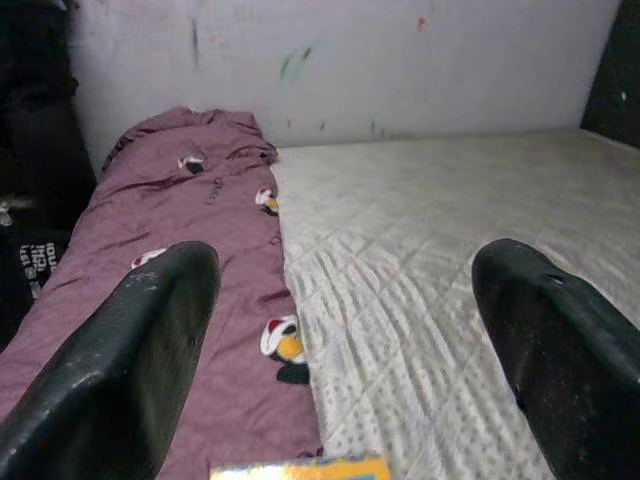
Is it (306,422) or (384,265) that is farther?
(384,265)

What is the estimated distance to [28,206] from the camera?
0.96 m

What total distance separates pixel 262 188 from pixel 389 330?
530 millimetres

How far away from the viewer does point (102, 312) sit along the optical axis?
0.218 feet

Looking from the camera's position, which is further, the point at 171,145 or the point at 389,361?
the point at 171,145

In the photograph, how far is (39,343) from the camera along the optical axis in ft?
1.89

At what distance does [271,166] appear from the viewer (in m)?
1.20

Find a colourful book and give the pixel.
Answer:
(301, 468)

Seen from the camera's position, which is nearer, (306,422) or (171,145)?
(306,422)

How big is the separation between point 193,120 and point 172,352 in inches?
48.63

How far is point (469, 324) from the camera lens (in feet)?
2.07

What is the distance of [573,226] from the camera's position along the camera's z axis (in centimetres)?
89.4

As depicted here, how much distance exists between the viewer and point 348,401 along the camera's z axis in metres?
0.51

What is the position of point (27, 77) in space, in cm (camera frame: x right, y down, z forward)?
(-62.3, -34.6, 84.9)

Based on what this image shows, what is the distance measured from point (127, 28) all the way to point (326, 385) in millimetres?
1111

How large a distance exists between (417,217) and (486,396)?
48.4cm

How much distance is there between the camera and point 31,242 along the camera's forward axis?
96.9cm

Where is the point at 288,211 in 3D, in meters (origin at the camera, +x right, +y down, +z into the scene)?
(-0.079, -0.069, 0.956)
